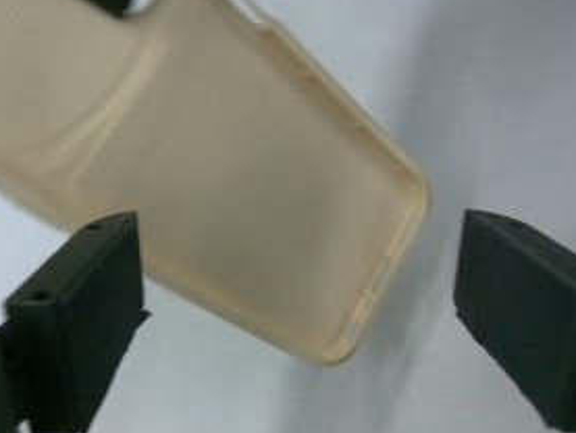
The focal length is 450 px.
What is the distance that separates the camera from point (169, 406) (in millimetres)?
214

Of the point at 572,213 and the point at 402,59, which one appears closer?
the point at 572,213

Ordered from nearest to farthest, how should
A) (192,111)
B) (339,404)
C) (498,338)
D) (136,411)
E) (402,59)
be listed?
(498,338)
(192,111)
(339,404)
(136,411)
(402,59)

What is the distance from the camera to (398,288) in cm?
21.1

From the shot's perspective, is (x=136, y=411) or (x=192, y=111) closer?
(x=192, y=111)

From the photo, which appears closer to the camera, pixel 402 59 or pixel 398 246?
pixel 398 246

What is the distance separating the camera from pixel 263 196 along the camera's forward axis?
166 mm

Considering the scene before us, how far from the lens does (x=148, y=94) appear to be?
140 millimetres

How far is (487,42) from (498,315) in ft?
0.706

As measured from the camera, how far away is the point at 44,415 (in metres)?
0.070

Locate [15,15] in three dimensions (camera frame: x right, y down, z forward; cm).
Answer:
(-7.7, -5.7, 12.1)

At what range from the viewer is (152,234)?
148 mm

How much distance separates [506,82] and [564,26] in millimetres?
47

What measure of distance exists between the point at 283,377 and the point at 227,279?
0.068m

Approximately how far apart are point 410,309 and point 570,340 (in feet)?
0.443

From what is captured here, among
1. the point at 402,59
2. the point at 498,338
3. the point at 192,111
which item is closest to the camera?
the point at 498,338

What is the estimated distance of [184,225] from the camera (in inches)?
6.00

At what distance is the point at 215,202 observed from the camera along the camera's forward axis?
15.7 centimetres

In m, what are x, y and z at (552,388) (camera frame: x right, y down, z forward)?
(0.044, 0.028, 0.077)

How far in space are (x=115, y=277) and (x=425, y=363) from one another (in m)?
0.150

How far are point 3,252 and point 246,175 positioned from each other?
22.8 cm

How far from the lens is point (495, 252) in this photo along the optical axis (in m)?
0.092

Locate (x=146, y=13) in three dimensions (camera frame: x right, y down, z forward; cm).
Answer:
(-4.4, -6.3, 13.5)
